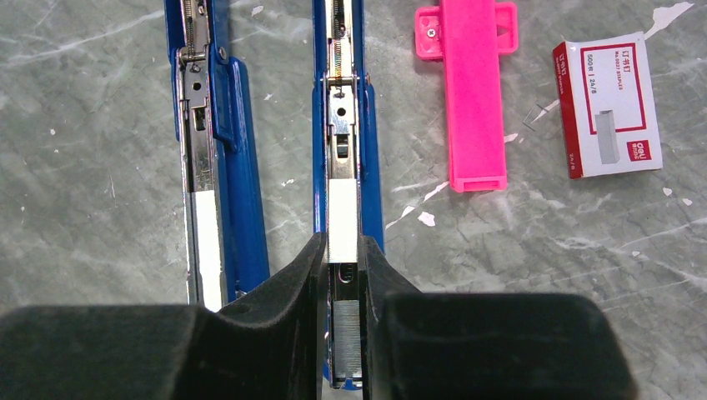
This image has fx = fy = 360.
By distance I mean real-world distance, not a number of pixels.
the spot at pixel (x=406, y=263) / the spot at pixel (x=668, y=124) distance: 15.1 centimeters
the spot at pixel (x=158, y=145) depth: 19.3 centimeters
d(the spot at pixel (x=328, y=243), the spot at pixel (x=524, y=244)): 10.4 centimeters
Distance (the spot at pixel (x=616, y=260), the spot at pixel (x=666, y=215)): 3.4 centimeters
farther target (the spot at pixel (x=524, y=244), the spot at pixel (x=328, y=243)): the spot at pixel (x=524, y=244)
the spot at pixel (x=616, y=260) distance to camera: 18.0 centimeters
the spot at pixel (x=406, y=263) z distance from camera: 18.4 centimeters
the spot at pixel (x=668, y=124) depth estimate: 18.2 centimeters
